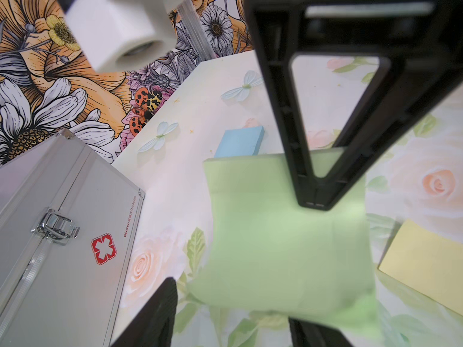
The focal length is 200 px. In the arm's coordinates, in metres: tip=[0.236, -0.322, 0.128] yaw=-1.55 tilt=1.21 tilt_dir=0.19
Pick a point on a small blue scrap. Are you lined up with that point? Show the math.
Small blue scrap: pixel (240, 142)
Where the gripper would land, going straight down: (291, 322)
Gap right in the picture ≈ -0.042 m
Gap up in the picture ≈ 0.244 m
Picture right, in the arm's axes = (cos(yaw), sin(yaw)) = (cos(-1.55), sin(-1.55)) = (0.021, -1.000)
Picture up, in the arm's axes = (-sin(yaw), cos(yaw)) = (1.000, 0.021)
Move = gap right * picture right + gap up * picture up = -0.042 * (0.021, -1.000) + 0.244 * (1.000, 0.021) = (0.243, 0.047) m
Goal = tip + move = (0.236, -0.322) + (0.243, 0.047) = (0.479, -0.275) m
Length of the move = sqrt(0.243^2 + 0.047^2) = 0.248 m
Lined up (within 0.02 m)? 0.248 >= 0.02, so no
